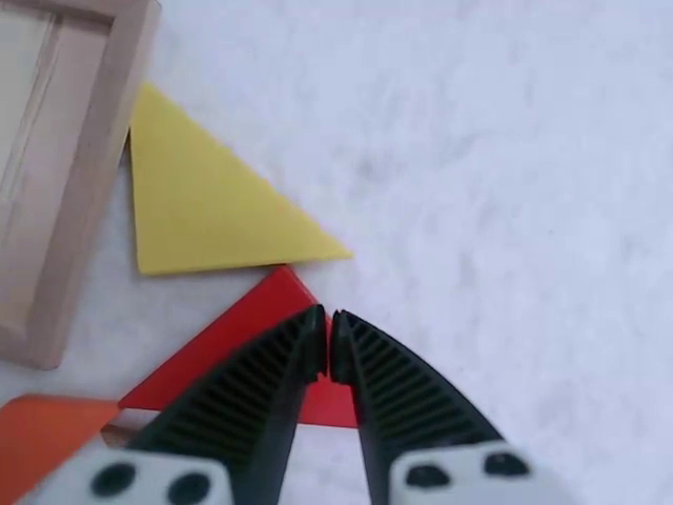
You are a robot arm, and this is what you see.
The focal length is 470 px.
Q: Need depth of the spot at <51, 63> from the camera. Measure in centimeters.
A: 16.2 cm
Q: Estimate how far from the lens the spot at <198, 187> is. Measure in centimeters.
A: 15.5 cm
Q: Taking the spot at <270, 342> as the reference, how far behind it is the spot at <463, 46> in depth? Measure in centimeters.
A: 4.8 cm
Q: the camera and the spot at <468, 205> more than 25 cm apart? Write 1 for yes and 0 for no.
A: 0
